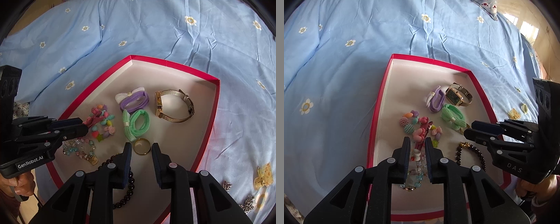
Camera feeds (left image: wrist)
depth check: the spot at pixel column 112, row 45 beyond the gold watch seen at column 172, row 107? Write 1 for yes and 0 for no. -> 1
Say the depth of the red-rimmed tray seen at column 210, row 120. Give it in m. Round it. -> 0.12 m
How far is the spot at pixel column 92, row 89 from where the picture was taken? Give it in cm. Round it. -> 19 cm
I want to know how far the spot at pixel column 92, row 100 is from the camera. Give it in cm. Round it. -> 20 cm
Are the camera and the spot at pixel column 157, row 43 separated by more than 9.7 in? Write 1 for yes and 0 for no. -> 1
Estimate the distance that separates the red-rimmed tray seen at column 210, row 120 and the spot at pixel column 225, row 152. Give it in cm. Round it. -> 5 cm
